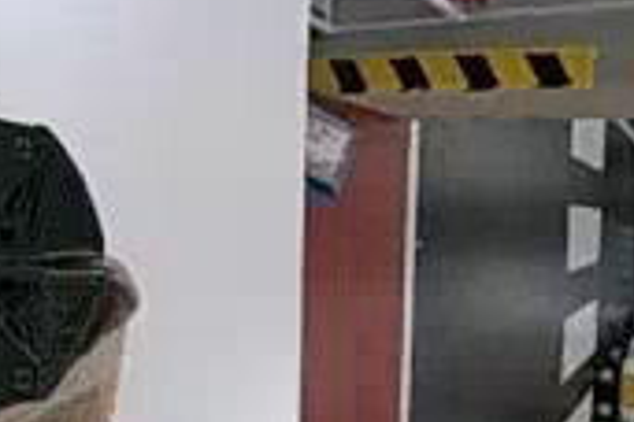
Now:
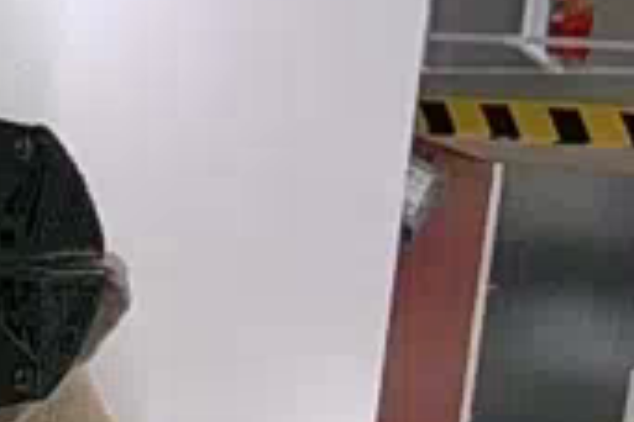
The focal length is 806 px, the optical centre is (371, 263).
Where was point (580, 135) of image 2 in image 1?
[488, 79]
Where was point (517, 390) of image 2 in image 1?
[454, 344]
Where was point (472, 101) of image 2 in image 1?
[380, 56]
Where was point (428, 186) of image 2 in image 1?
[345, 144]
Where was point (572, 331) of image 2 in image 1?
[503, 283]
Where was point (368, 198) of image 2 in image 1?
[270, 105]
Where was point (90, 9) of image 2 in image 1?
out of view
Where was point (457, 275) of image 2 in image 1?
[384, 234]
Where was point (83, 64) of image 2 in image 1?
out of view
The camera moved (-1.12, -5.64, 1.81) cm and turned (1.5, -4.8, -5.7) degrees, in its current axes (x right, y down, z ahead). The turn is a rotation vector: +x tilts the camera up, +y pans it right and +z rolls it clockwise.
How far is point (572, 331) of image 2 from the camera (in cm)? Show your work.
In image 1: (503, 283)
Lens distortion: small
Corrected for the turn = (503, 283) rotated by (-1.5, 4.8, 5.7) degrees = (570, 321)
Disparity in y = 321 − 331 = -10 px
Pixels from centre = 321 − 263 = 58 px
Depth = (focal length × move down − pixels from centre × move ahead) / disparity = (806 × (-5.64) − 58 × 1.81) / (-10) = (-4545.84 − 104.98) / (-10) = -4650.82 / (-10) = 465.1 cm
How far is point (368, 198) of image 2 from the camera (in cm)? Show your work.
In image 1: (270, 105)
Lens distortion: small
Corrected for the turn = (270, 105) rotated by (-1.5, 4.8, 5.7) degrees = (353, 122)
Disparity in y = 122 − 198 = -76 px
Pixels from centre = 122 − 263 = -141 px
Depth = (focal length × move down − pixels from centre × move ahead) / disparity = (806 × (-5.64) − (-141) × 1.81) / (-76) = (-4545.84 − (-255.21)) / (-76) = -4290.63 / (-76) = 56.5 cm
